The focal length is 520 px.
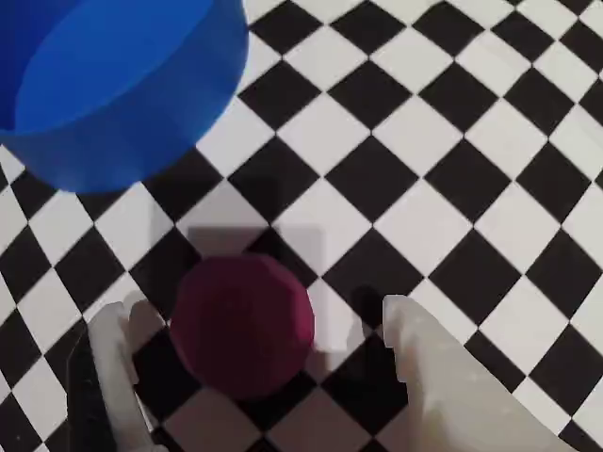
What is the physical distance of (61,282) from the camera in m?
0.137

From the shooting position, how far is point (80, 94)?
0.158m

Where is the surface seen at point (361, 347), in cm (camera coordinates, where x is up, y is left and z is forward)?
(-3.2, -0.6, 13.1)

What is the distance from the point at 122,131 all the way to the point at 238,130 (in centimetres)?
4.0

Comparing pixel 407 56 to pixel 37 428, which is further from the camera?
pixel 407 56

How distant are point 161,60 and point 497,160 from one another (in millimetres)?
99

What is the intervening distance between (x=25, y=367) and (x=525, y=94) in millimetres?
185

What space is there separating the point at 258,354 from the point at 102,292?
0.060m

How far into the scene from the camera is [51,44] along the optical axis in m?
0.167

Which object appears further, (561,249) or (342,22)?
(342,22)

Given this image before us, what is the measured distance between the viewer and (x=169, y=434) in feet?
0.404

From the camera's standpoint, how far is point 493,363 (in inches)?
5.08

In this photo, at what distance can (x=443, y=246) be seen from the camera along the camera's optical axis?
0.459 feet

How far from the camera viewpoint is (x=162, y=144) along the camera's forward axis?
0.453 feet

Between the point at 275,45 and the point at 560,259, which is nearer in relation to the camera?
the point at 560,259

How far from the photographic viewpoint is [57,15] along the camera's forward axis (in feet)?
0.547

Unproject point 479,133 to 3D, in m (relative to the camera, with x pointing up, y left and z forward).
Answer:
(0.027, -0.043, 0.151)

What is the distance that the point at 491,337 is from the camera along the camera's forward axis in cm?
13.1

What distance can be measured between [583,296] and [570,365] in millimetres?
21

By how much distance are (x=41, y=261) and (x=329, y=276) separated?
9.3 cm

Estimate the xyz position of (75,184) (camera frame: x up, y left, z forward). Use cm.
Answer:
(1.2, 8.1, 13.9)
